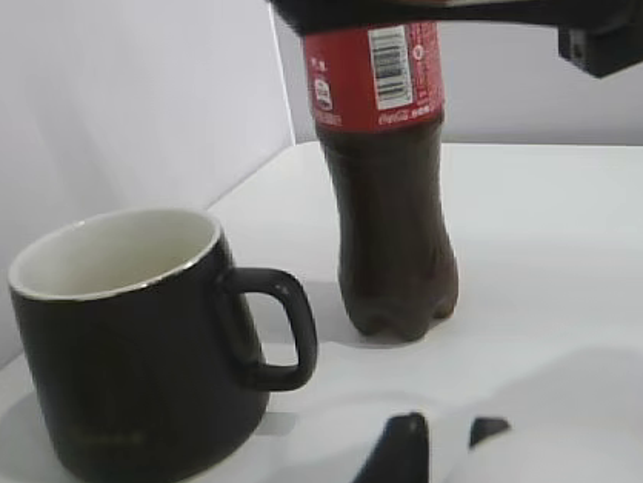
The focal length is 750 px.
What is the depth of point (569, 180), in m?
0.55
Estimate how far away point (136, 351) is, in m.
0.28
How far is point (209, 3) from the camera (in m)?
0.55
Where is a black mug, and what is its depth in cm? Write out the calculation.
Position in the image: (136, 346)
Opposite edges: (33, 379), (308, 300)
Span in the image = √((308 − 33)² + (379 − 300)²) = 286 px
Actual span ≈ 10.7 cm
Depth = focal length × actual span ÷ span in the image = 750 × 10.7 ÷ 286 = 28.1 cm
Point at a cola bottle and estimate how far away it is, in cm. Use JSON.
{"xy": [393, 185], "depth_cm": 34.1}
